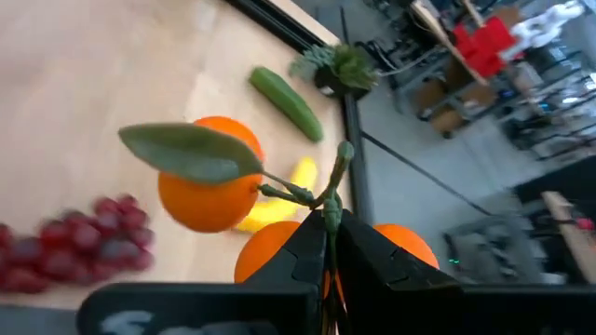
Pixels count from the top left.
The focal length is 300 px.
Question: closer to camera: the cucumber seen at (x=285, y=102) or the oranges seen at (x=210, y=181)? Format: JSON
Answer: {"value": "oranges"}

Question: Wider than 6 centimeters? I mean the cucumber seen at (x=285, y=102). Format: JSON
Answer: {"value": false}

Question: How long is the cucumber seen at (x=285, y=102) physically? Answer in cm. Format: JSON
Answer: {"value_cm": 15.6}

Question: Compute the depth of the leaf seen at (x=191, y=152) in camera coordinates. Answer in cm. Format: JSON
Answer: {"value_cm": 9.9}

